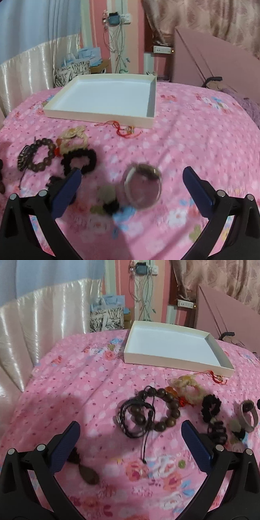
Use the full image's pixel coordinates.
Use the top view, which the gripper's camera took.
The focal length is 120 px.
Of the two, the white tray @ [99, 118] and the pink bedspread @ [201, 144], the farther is the white tray.
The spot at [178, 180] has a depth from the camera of 192 millimetres.
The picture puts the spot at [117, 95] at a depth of 386 millimetres.
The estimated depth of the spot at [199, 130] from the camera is 268 millimetres.
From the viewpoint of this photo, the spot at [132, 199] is 165 millimetres away.
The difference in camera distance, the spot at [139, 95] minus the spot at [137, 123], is 101 millimetres.
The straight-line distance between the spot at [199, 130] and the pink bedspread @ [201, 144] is 43 millimetres.
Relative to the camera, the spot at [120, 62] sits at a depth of 964 millimetres.
